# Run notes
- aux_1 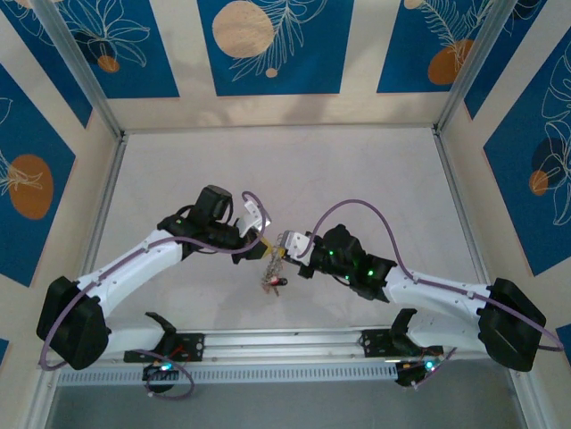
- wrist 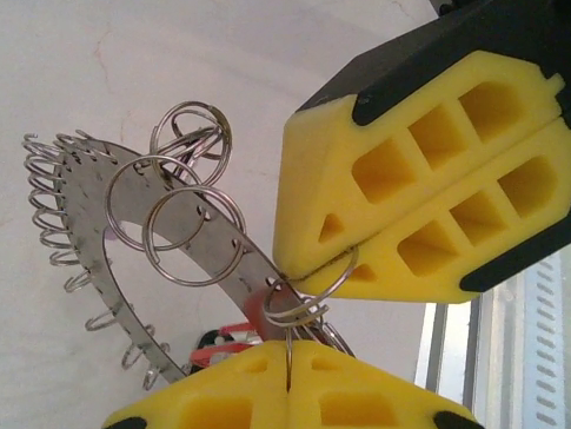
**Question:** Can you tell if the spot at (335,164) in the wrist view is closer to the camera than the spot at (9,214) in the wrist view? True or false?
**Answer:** True.

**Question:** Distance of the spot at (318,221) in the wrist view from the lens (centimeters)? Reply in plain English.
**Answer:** That's 9.2 centimeters.

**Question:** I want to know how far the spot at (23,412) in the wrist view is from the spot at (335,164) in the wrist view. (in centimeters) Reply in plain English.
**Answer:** I get 19.7 centimeters.

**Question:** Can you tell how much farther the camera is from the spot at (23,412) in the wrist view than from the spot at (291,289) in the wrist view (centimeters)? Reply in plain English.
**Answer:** It's 10.3 centimeters deeper.

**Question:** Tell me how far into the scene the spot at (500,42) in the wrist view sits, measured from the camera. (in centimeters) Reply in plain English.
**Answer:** Roughly 8.2 centimeters.

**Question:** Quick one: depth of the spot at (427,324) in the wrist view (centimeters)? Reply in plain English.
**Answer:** About 31.3 centimeters from the camera.

